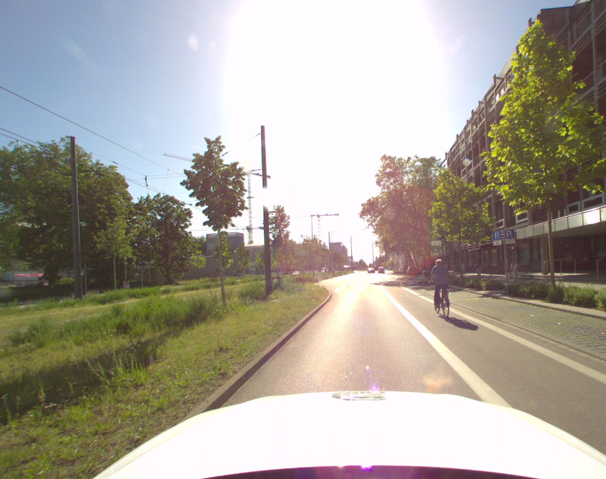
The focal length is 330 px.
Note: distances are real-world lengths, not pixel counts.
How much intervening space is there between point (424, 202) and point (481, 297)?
1117 inches

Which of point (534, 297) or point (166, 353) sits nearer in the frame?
point (166, 353)

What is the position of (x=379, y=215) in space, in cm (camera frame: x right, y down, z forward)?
(1062, -320, 4407)

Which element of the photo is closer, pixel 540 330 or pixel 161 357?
pixel 161 357

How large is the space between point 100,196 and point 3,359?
4145 centimetres

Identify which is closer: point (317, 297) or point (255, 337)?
point (255, 337)

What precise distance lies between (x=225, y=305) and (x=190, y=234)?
178 ft

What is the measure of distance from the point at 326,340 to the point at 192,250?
6293cm

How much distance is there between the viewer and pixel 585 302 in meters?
8.64

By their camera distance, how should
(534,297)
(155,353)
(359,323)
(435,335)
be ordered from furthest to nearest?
(534,297) → (359,323) → (435,335) → (155,353)

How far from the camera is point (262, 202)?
20.0 m

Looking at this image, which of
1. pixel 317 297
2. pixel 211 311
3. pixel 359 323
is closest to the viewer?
pixel 359 323

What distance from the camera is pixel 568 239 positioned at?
74.0 feet

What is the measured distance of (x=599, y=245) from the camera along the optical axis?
21.4 metres

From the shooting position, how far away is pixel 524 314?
8563 mm

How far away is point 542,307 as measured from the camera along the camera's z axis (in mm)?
9422

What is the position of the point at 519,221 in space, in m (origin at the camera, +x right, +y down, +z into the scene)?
(18.61, -1.64, 25.65)

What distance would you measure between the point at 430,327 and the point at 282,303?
6446 millimetres

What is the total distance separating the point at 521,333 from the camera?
21.1ft

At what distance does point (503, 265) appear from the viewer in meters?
31.8

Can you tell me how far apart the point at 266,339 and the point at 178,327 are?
350 centimetres

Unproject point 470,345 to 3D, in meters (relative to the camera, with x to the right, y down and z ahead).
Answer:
(3.23, 2.01, 5.74)

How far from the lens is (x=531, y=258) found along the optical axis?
25758mm
